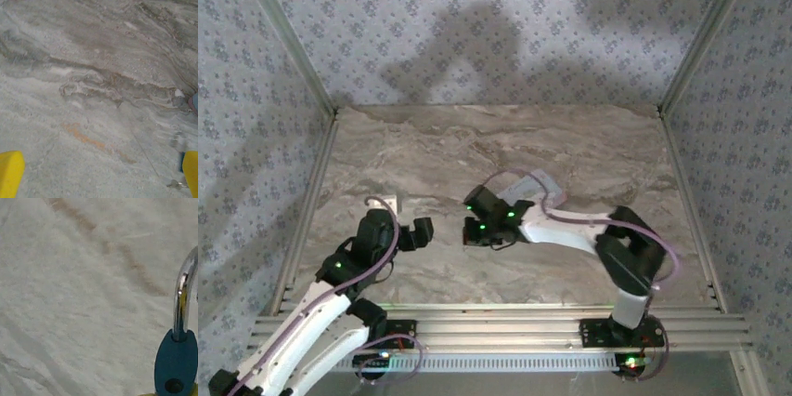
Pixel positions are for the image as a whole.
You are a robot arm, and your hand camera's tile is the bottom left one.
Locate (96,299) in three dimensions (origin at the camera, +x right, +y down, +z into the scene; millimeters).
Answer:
(-1, 1, 189)

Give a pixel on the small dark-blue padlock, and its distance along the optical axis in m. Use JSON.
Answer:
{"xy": [175, 366], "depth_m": 0.085}

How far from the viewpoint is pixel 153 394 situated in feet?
0.30

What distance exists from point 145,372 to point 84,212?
91 millimetres

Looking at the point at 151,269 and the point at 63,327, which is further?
the point at 63,327

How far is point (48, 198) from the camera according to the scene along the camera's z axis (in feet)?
0.66

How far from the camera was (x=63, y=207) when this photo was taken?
0.19m

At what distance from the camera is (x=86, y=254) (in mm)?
188

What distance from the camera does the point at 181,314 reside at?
0.09 metres

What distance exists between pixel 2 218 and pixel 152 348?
13.5 cm

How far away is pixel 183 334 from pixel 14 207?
6.63 inches

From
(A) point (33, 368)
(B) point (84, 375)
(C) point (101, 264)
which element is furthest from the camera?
(A) point (33, 368)

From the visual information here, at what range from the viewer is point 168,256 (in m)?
0.15

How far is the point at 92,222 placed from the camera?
18.1 centimetres

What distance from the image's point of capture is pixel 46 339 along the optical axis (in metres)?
0.23

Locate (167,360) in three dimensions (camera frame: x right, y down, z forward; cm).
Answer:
(1.8, 1.7, 8.7)

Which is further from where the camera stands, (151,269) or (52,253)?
(52,253)
